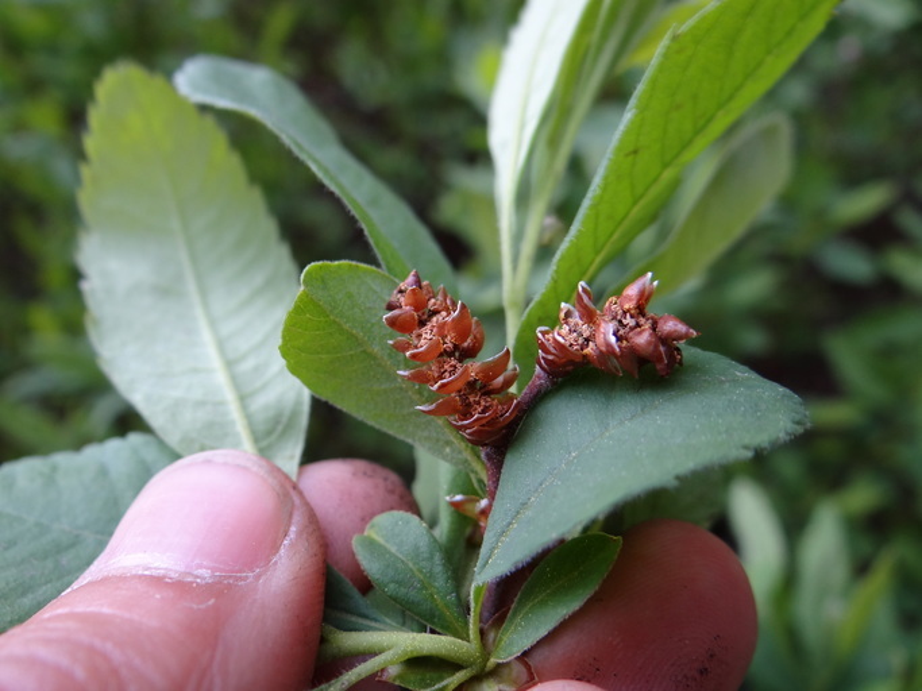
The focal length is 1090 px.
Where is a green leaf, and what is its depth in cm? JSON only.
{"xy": [184, 275], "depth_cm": 9.9}
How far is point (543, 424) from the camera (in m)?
0.073
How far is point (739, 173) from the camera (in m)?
0.102
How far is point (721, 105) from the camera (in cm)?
7.5
